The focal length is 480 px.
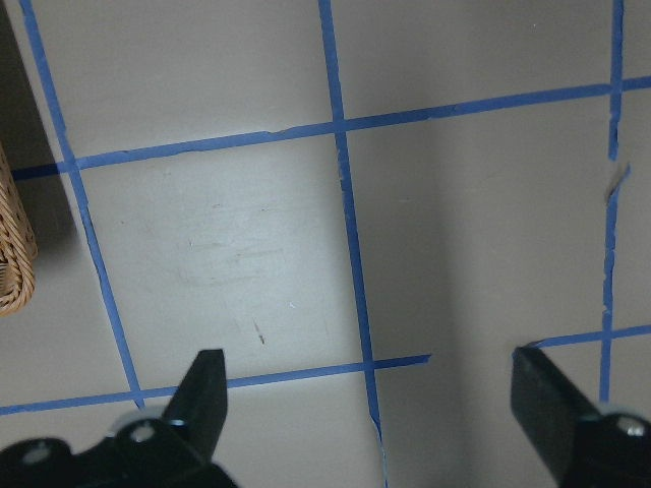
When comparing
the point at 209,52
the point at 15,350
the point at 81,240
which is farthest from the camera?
the point at 15,350

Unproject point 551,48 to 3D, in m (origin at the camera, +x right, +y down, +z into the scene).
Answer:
(0.183, -0.163, 0.399)

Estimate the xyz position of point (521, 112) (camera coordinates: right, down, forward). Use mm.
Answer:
(163, -113, 414)

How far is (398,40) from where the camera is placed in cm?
39.6

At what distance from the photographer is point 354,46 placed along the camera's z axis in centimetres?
39.6

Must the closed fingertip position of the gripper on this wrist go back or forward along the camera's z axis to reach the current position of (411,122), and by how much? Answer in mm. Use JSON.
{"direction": "forward", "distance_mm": 256}

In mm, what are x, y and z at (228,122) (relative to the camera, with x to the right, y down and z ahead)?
(-92, -104, 413)

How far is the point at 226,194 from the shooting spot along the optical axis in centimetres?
43.2

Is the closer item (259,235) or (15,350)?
(259,235)

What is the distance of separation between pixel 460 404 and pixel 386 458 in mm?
102

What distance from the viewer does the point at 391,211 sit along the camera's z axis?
43.9 cm

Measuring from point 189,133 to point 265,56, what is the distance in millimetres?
94

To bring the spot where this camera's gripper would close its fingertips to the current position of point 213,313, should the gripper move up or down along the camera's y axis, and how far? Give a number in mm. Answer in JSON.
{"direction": "down", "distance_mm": 31}

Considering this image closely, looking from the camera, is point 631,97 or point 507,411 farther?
point 507,411

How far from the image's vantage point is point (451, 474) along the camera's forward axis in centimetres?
52.7

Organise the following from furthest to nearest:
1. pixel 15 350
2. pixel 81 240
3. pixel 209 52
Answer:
pixel 15 350 > pixel 81 240 > pixel 209 52

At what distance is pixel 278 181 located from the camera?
0.429 m

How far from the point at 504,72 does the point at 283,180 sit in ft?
0.693

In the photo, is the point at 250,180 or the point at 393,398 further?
the point at 393,398

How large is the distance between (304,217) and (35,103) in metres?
0.250

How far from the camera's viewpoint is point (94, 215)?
0.436m

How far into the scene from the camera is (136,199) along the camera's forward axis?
0.432m

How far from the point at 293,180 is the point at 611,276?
0.320 meters

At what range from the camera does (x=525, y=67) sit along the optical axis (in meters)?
0.403

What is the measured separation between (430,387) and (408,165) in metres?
0.233

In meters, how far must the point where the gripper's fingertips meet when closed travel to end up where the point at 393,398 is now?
0.364

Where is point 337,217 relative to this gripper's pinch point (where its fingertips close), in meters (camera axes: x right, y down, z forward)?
(-0.008, -0.062, 0.280)
